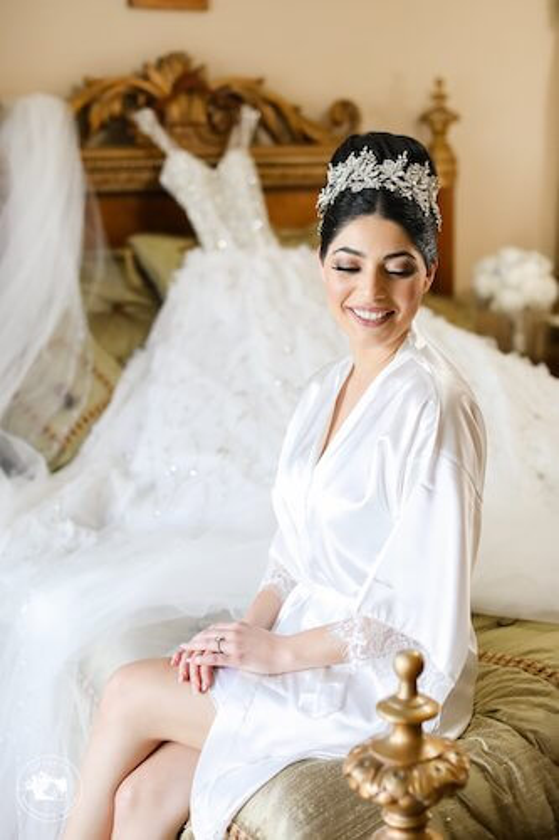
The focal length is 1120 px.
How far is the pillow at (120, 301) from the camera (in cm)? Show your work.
Endpoints: (134, 257), (101, 349)
Actual size ≈ 27.5 cm
Apparent size = sqrt((134 - 101)^2 + (349 - 257)^2) = 98 px
Distance = focal length * actual size / apparent size = 1120 * 27.5 / 98 = 314.3 cm
